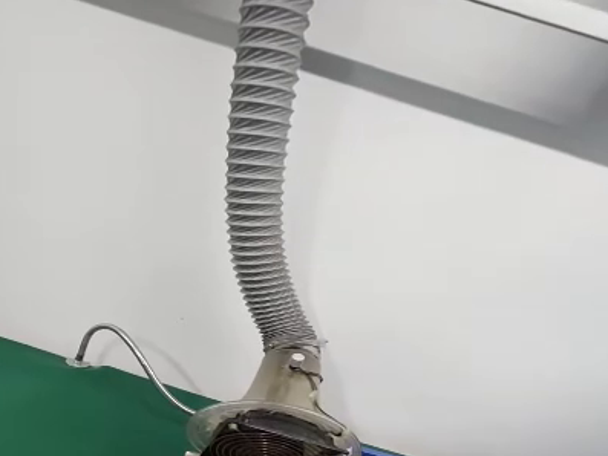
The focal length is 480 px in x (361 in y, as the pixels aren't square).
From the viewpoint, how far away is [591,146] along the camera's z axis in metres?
0.732

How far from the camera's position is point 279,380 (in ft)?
1.678

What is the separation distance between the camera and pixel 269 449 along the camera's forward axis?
407 mm

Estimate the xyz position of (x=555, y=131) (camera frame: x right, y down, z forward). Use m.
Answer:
(0.294, -0.134, 0.738)

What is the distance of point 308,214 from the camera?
0.744 m

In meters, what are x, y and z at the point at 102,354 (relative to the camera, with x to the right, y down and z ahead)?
(-0.360, 0.289, 0.778)

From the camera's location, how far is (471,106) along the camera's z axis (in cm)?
73.1

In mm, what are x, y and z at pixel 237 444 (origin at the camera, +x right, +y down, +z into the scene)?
(-58, 269, 400)

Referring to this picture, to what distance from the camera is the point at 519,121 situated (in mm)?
730

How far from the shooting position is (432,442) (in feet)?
2.657

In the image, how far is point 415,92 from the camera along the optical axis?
0.730 meters

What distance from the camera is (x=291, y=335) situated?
58.0 centimetres
